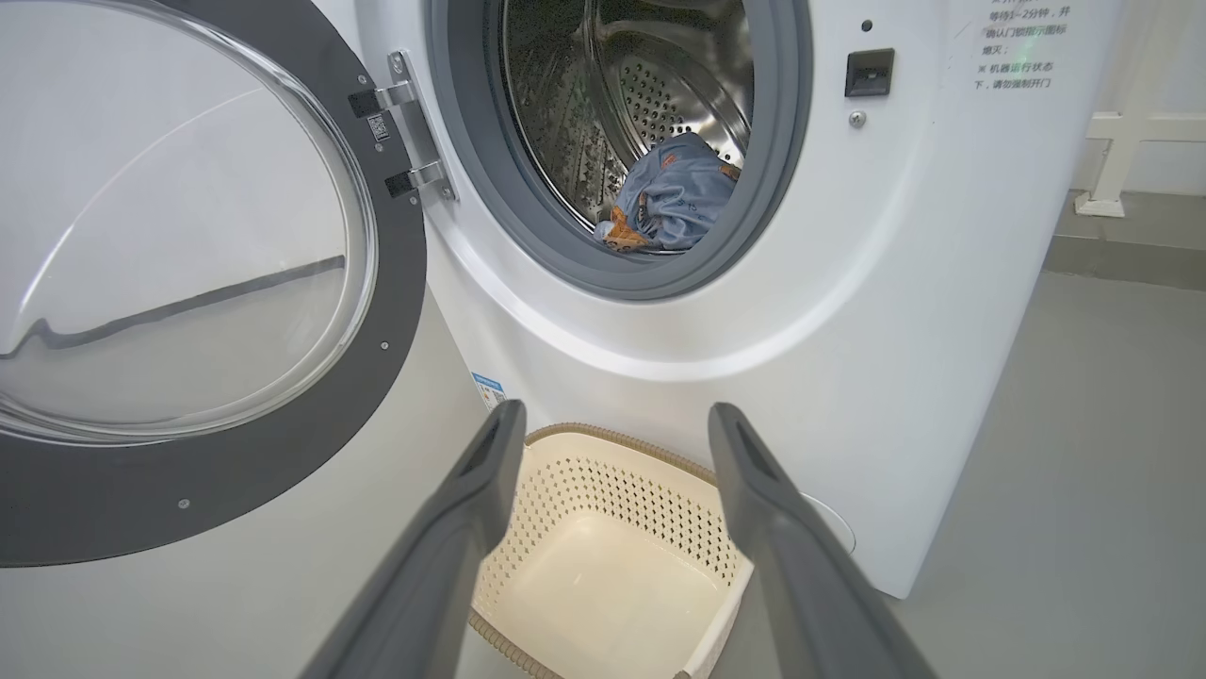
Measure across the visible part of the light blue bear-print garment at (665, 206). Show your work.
Physical size: about 12.8 cm
Endpoints: (641, 248), (704, 143)
Size in pixels = sqrt((704 - 641)^2 + (248 - 143)^2) = 122 px
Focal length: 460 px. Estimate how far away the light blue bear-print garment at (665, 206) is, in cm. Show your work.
Depth = focal length * physical size / size in pixels = 460 * 12.8 / 122 = 48.3 cm
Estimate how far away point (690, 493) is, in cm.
44.3
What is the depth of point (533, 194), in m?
0.467
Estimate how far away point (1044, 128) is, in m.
0.186
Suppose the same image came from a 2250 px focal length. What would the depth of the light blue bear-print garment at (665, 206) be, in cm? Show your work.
Depth = focal length * physical size / size in pixels = 2250 * 12.8 / 122 = 236.1 cm
